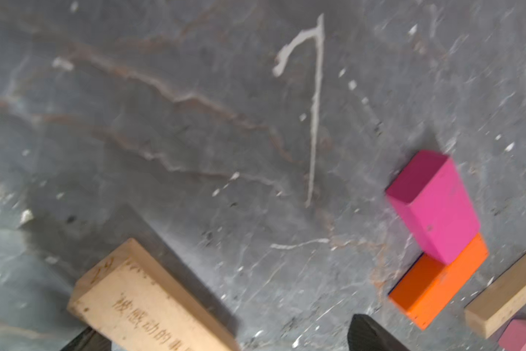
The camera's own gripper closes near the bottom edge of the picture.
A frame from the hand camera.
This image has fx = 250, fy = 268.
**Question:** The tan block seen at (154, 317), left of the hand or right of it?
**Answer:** That's left.

